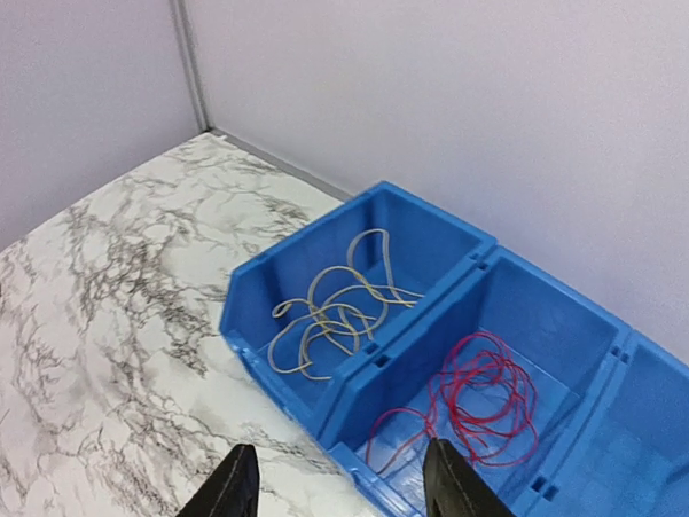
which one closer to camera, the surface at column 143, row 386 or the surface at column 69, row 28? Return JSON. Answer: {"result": "surface at column 143, row 386"}
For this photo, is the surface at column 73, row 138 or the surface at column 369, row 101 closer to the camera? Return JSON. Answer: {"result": "surface at column 369, row 101"}
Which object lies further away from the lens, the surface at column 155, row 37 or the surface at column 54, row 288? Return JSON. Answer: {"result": "surface at column 155, row 37"}
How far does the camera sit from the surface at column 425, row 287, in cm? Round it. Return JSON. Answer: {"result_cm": 45}
